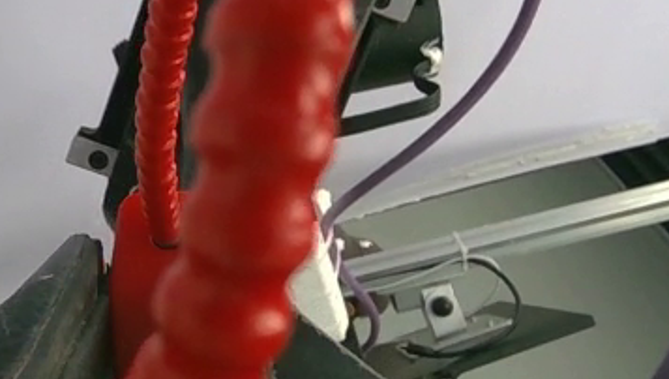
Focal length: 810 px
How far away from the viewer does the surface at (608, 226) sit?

958 mm.

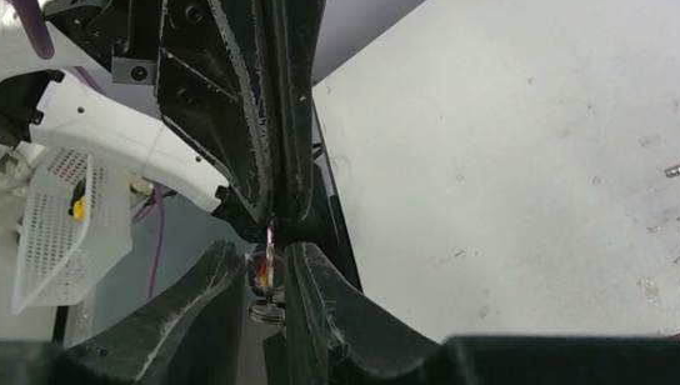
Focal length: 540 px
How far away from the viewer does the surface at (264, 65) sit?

155 mm.

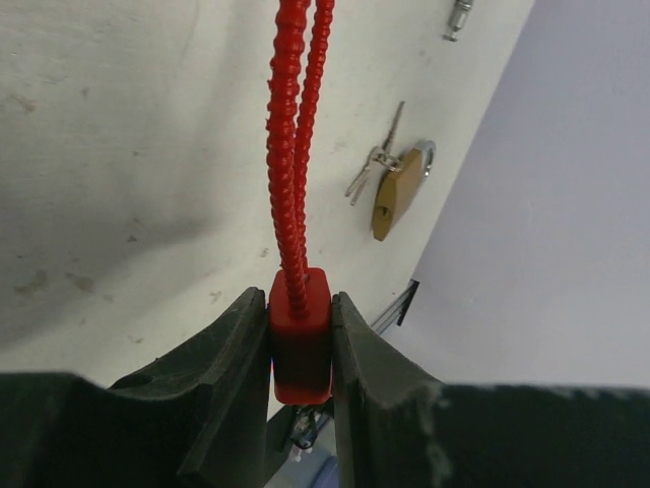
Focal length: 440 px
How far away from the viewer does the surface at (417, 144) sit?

387 mm.

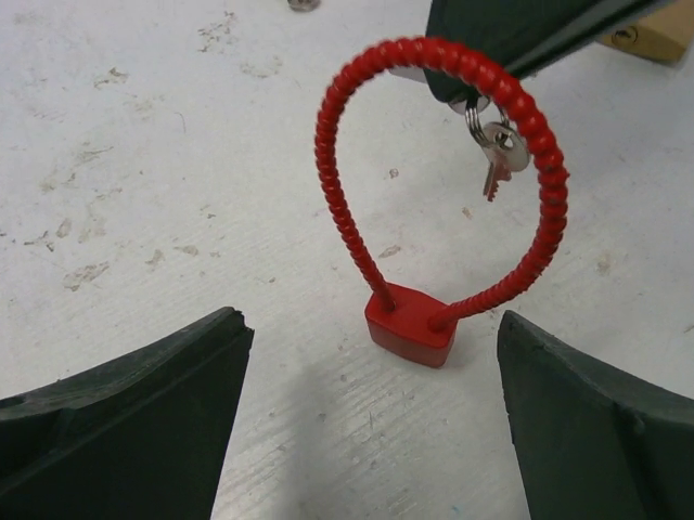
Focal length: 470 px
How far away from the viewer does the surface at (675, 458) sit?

52 mm.

